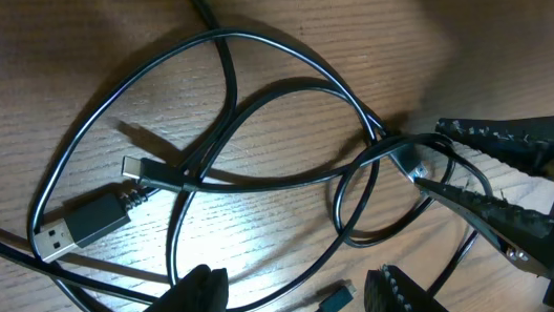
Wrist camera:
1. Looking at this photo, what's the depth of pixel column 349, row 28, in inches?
6.9 inches.
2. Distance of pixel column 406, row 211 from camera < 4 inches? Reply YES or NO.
NO.
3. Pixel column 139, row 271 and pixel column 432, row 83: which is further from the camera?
Pixel column 432, row 83.
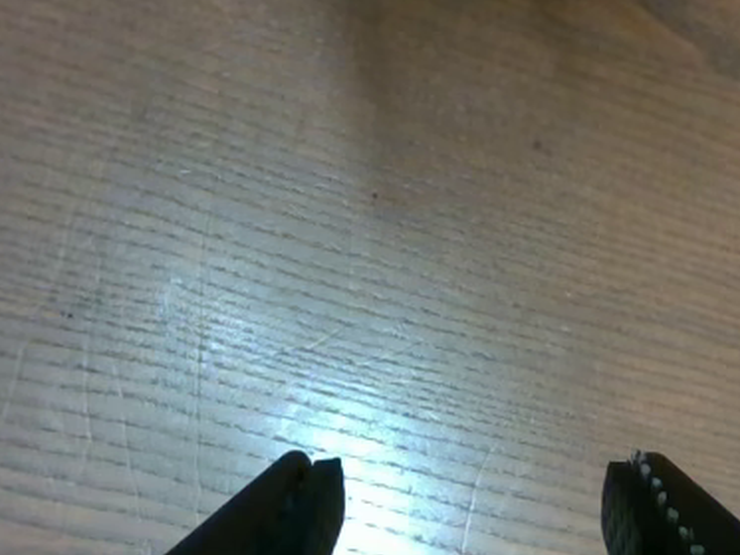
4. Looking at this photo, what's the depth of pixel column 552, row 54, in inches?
6.5 inches.
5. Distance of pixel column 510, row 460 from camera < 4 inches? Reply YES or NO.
NO.
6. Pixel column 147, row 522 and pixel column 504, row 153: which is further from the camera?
Pixel column 147, row 522.
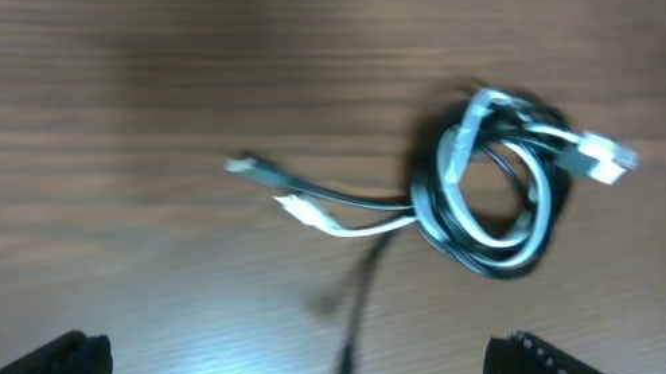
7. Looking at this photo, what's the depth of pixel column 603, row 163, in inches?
9.6 inches.
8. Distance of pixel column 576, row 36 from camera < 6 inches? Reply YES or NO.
NO.
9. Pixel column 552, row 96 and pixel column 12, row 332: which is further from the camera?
Pixel column 552, row 96.
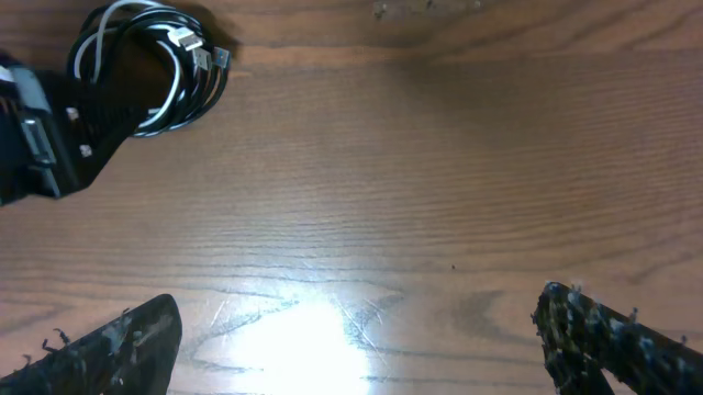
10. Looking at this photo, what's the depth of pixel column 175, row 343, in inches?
3.6 inches.
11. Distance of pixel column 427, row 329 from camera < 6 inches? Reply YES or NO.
NO.
